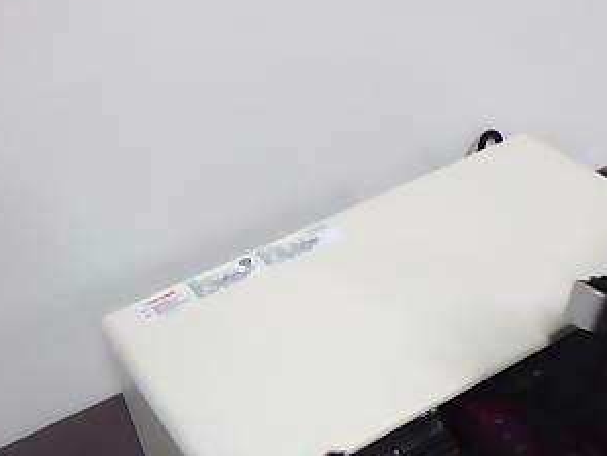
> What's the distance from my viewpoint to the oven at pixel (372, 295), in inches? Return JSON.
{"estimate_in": 23.3}
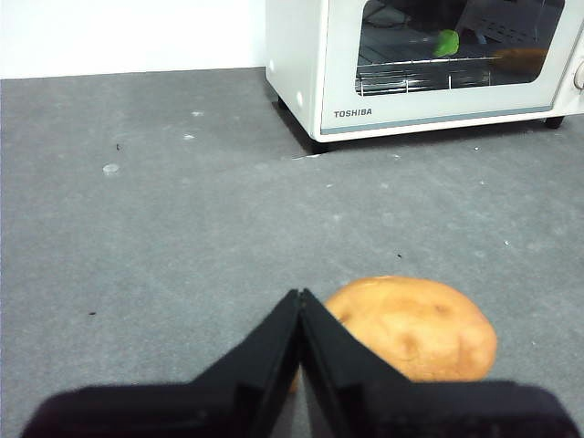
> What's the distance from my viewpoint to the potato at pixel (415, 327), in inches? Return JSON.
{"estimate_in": 7.5}
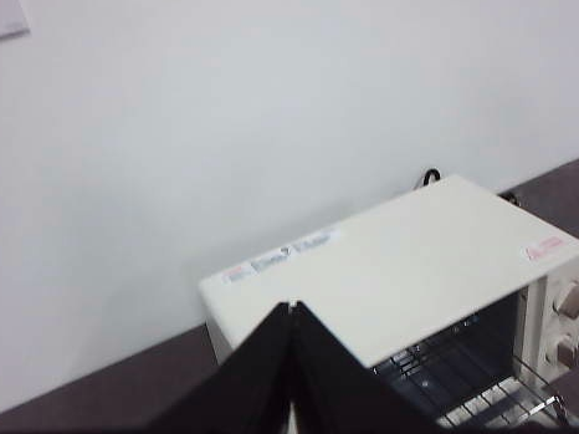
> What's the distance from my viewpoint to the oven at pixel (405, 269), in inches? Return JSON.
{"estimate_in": 23.0}
